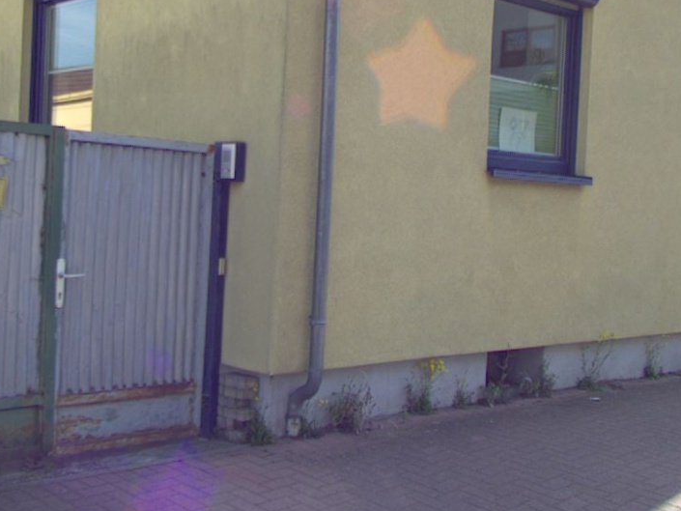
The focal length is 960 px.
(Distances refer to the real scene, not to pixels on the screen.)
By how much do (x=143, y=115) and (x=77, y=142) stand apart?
1.35ft

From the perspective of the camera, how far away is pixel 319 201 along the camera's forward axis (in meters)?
5.39

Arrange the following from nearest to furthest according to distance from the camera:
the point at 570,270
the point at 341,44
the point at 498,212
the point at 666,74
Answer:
the point at 341,44 → the point at 498,212 → the point at 570,270 → the point at 666,74

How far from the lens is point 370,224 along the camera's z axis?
567 cm

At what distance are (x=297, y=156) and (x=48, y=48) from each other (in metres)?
1.71

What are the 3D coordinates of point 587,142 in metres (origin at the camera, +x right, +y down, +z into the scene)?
(1.77, -0.80, 7.21)

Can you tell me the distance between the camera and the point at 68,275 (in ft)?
15.6

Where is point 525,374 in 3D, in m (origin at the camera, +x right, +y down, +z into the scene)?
(1.28, 0.80, 6.98)

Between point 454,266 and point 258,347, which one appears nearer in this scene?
point 258,347

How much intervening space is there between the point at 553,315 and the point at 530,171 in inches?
39.9

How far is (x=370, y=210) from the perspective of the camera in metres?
5.67

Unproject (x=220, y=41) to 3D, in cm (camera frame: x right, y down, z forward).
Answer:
(-61, -105, 481)

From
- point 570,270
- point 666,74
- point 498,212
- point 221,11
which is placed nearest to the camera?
point 221,11

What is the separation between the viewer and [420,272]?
6.03 meters

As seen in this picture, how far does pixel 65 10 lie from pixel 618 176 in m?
4.30

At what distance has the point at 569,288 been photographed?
23.4 feet

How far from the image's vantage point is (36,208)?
4544 mm

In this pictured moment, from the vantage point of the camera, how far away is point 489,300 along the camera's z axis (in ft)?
21.2

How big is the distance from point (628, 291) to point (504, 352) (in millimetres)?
1437

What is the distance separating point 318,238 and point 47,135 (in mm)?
1759

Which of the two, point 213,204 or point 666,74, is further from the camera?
point 666,74

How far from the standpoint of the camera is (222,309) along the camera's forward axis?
4894 mm

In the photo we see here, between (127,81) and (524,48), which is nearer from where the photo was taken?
(127,81)
